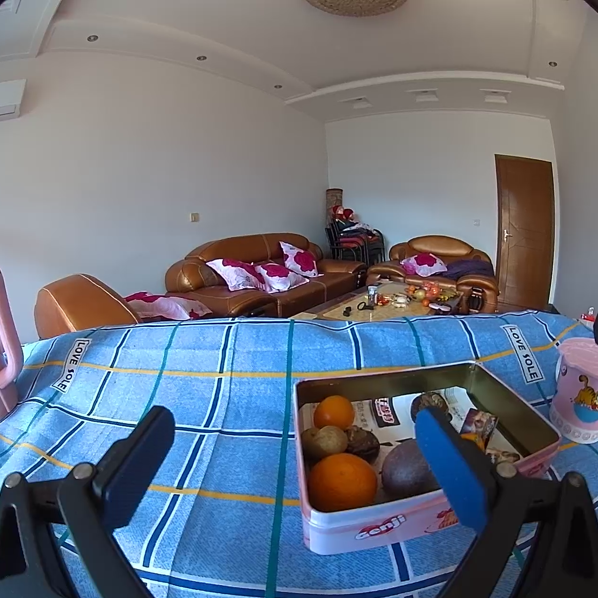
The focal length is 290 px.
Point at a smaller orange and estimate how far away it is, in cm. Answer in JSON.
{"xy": [333, 412], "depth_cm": 24.0}
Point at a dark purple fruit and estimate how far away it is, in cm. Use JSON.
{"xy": [405, 471], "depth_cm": 15.5}
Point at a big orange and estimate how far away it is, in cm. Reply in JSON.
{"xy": [341, 482], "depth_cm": 15.9}
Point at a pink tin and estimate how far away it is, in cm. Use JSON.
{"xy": [378, 524], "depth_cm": 12.8}
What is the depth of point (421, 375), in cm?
27.5
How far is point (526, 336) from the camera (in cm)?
31.3
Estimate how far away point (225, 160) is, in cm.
266.2
